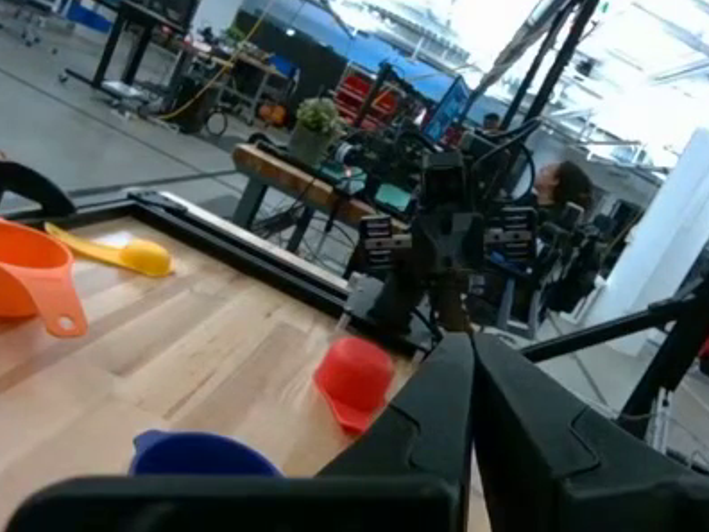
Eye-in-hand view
Prompt: Does dragging the dark blue cup @ [190, 452] rightward take it away from the middle of the image?
Response: no

Prompt: From the viewpoint of someone standing in front of the camera but facing toward the lens, on which side, right or left, does the orange handle sit relative to the dark blue cup @ [190, 452]?
Response: right

Prompt: Trimming the image upward from its lower edge, which of the orange handle or the dark blue cup @ [190, 452] is the first to be trimmed off?
Response: the dark blue cup

Prompt: Which side edge of the image is the orange handle not close to, right or left?
Response: right

Prompt: To nudge the orange plastic measuring cup @ [8, 267] with the gripper, which way should the gripper head, left or right, from the camera's view?
Response: left

